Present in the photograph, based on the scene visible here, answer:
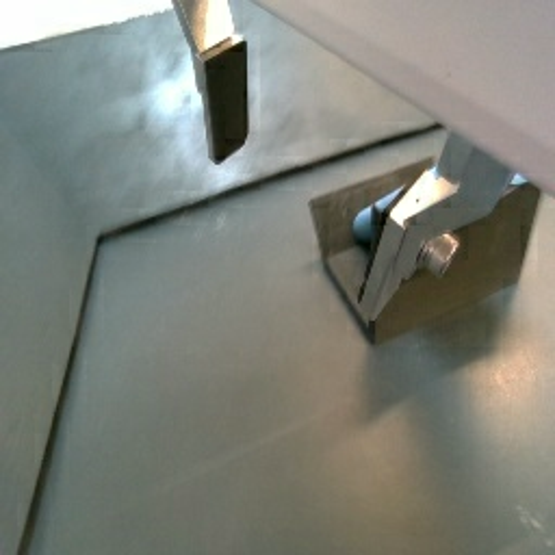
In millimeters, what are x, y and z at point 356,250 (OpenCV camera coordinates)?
(71, -18, 282)

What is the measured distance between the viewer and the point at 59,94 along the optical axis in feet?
1.275

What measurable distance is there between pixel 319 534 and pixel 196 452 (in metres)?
0.076

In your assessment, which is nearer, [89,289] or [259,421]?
[259,421]

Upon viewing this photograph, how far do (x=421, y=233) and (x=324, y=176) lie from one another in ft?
1.016

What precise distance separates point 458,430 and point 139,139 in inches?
14.74

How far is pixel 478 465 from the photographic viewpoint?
0.165 meters

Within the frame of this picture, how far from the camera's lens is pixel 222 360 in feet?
0.773

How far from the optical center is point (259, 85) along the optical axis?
41.6 cm

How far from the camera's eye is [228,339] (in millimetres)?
249

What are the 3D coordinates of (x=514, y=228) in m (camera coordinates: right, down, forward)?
(0.160, -0.025, 0.220)

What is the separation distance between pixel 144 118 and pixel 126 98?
2.8 centimetres

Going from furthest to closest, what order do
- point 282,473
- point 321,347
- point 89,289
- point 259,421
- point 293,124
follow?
point 293,124 > point 89,289 > point 321,347 > point 259,421 > point 282,473

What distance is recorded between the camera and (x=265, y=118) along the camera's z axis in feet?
1.342

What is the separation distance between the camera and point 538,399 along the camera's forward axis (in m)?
0.182

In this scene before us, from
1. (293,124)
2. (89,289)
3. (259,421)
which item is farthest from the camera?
(293,124)

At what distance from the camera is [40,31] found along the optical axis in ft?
1.442

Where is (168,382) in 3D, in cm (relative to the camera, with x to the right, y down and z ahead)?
(-7.0, 5.2, 23.1)

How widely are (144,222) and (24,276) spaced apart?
0.440 ft

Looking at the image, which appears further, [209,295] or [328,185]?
[328,185]

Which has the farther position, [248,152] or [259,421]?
[248,152]

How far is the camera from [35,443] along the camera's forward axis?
0.198 meters

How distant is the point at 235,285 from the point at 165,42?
0.272 metres
